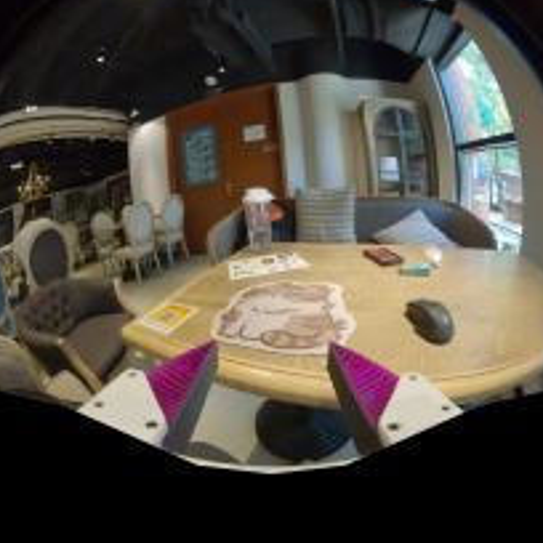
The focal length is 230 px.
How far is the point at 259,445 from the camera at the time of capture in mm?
813

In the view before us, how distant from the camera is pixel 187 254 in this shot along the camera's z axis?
12.127ft

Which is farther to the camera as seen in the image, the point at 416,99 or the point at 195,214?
the point at 195,214

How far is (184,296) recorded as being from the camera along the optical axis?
524 mm

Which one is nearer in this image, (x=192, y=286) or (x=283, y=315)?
(x=283, y=315)

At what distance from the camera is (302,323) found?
38.5 cm

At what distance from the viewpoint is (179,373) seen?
0.108 metres

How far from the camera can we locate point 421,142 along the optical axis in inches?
78.30

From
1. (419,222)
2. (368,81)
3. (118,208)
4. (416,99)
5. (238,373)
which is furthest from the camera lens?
(118,208)

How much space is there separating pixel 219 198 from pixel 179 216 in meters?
0.662

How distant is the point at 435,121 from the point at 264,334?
2.873 meters

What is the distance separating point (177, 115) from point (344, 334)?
3995 mm

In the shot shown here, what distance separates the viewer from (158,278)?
292.5cm

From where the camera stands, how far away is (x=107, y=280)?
0.997 m

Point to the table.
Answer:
(507, 299)

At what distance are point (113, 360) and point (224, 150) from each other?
3092mm

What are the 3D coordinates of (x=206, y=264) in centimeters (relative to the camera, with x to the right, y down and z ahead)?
(-93.1, -9.2, 324.5)

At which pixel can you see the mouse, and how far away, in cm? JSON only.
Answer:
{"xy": [432, 318], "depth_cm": 28.7}

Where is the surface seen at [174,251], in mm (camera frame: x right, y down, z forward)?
(-1686, -337, 3796)
